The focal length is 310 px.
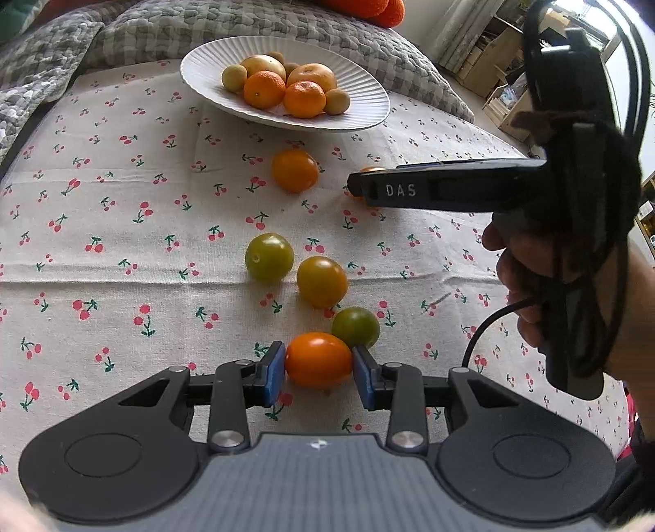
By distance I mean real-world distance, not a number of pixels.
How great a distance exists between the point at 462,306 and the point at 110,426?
9.44 inches

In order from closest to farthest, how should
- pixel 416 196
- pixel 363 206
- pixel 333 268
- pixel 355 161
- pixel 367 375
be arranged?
pixel 367 375 → pixel 416 196 → pixel 333 268 → pixel 363 206 → pixel 355 161

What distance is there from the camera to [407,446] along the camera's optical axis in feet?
0.19

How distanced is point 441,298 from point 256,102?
22.9cm

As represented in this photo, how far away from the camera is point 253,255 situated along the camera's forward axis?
0.558ft

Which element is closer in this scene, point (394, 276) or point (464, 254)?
point (394, 276)

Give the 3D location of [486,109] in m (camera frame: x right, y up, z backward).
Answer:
(1.169, 1.190, -1.639)

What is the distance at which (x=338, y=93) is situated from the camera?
0.25 meters

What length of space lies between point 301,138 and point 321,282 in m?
0.16

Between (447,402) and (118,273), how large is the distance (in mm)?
184

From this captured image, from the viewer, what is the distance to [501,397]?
7.1cm

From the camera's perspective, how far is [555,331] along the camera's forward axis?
120 millimetres

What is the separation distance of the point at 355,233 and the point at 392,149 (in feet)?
0.44

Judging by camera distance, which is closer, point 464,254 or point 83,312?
point 83,312

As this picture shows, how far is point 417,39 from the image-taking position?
1.77m

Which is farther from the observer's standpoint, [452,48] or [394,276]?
[452,48]

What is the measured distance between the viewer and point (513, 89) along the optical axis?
136.5 centimetres

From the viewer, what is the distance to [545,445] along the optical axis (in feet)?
0.16

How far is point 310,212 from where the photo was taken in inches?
8.81

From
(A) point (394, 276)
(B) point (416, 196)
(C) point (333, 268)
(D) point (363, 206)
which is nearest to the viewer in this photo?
(B) point (416, 196)

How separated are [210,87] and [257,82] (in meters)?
0.04

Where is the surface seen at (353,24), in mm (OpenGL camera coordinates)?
(55, 395, -345)

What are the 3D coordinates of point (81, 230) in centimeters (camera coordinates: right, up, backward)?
(-16.2, 3.4, -16.0)
